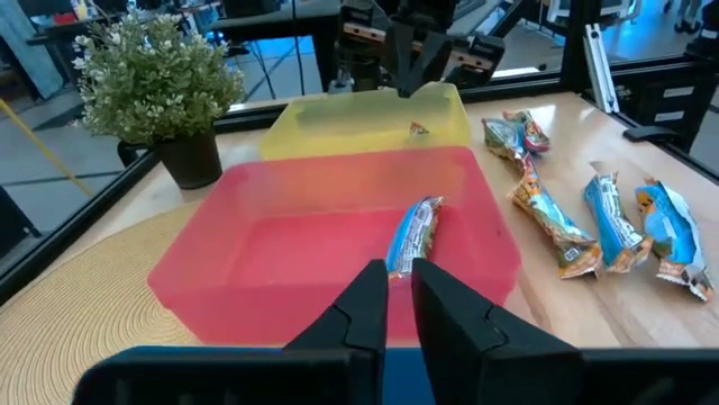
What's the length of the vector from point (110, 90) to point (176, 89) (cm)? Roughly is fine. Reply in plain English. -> About 7 centimeters, straight-line.
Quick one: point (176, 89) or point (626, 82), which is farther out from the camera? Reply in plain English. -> It would be point (626, 82).
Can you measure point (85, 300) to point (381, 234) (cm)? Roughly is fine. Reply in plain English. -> roughly 29 centimeters
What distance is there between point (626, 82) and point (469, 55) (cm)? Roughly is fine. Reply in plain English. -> About 38 centimeters.
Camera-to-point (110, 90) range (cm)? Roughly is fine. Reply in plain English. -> That's 39 centimeters.
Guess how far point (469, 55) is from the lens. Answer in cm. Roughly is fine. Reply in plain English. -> Roughly 41 centimeters.
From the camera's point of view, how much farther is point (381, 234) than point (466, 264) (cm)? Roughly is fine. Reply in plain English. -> It's 5 centimeters deeper.
